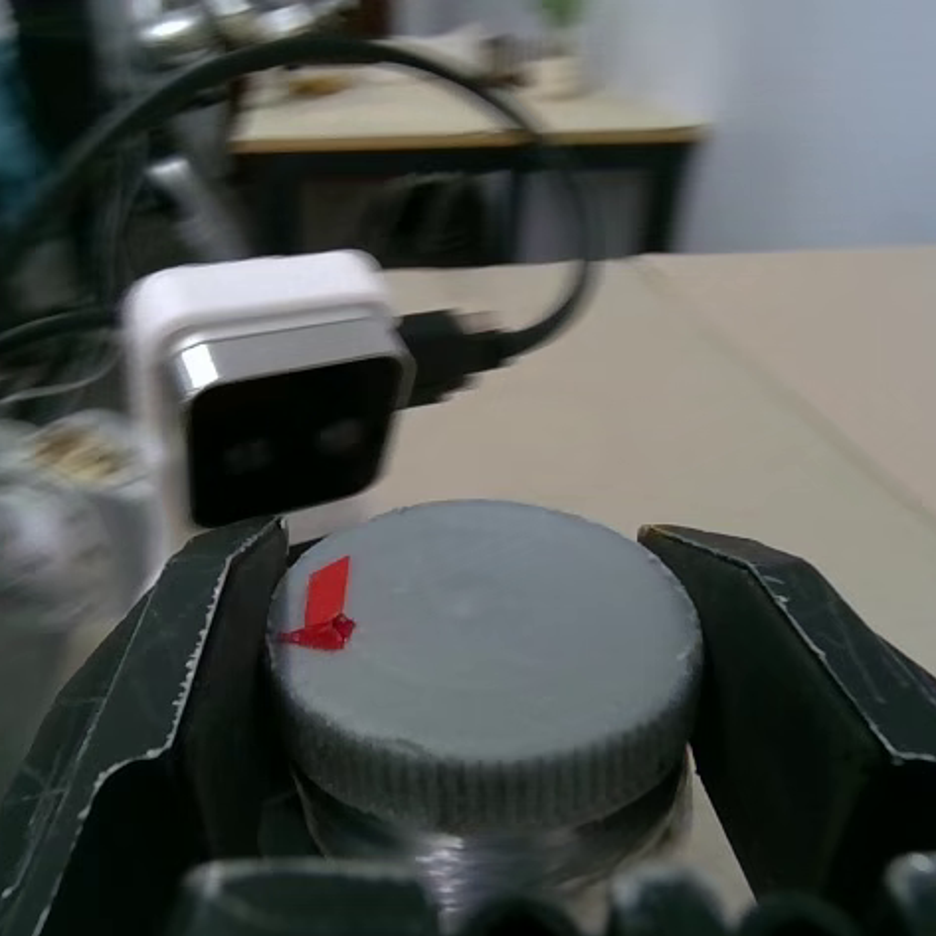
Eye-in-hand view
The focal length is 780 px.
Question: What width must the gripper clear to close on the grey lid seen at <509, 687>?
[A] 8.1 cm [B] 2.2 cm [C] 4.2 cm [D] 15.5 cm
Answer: C

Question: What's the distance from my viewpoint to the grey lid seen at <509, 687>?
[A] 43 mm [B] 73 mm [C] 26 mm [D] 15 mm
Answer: B

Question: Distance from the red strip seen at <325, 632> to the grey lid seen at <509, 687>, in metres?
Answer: 0.020 m

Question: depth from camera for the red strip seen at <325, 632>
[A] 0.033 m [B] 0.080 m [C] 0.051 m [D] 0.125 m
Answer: B

